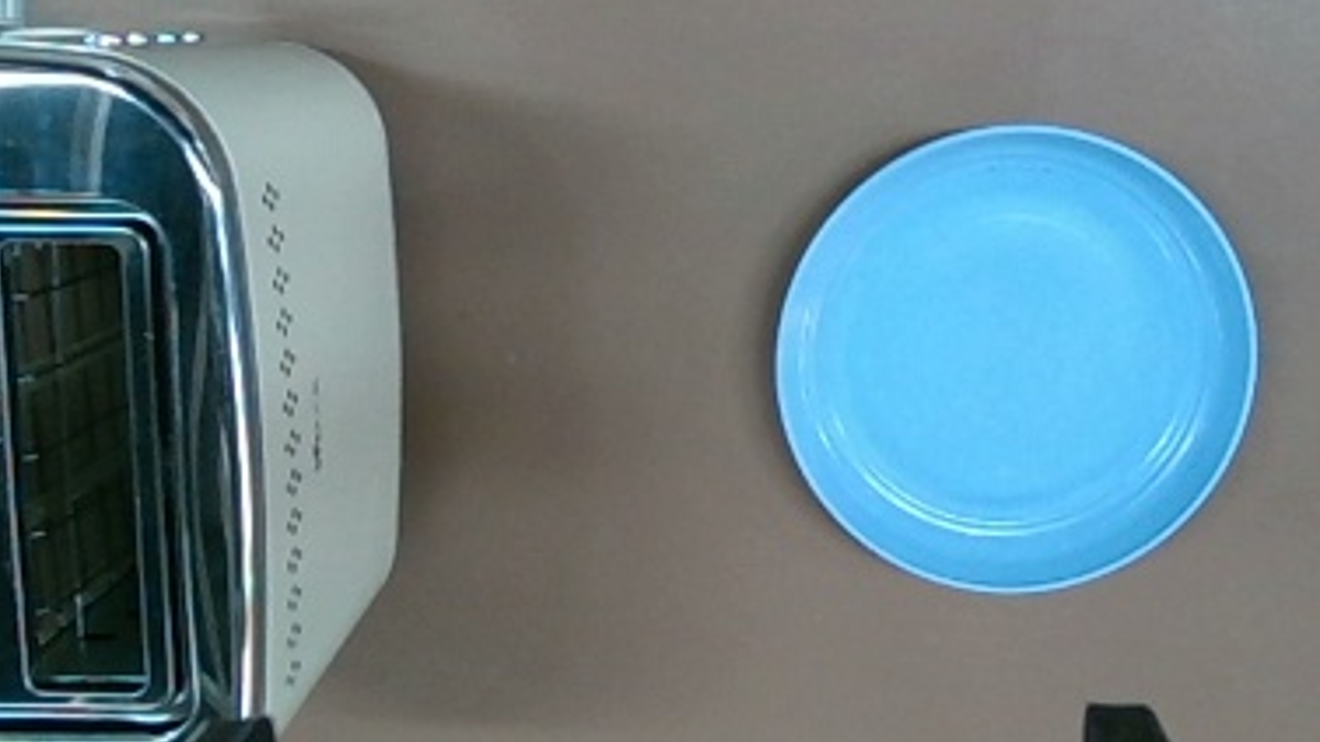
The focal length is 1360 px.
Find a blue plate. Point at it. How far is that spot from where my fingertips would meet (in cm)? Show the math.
Where the fingertips would meet: at (693, 741), depth ≈ 16.4 cm
Blue plate: at (1020, 320), depth ≈ 57.2 cm
Forward = object depth − fingertip depth = 57.2 − 16.4 = 40.8 cm
Right of the fingertips ≈ 11.2 cm
Down from the fingertips ≈ -2.4 cm
Straight-line distance = √(forward² + right² + down²) = √(40.8² + 11.2² + (-2.4)²) = 42.4 cm
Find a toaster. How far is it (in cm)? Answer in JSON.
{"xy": [141, 222], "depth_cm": 38.4}
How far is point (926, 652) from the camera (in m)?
0.60
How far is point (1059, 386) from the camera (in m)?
0.58
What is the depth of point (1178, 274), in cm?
56.4
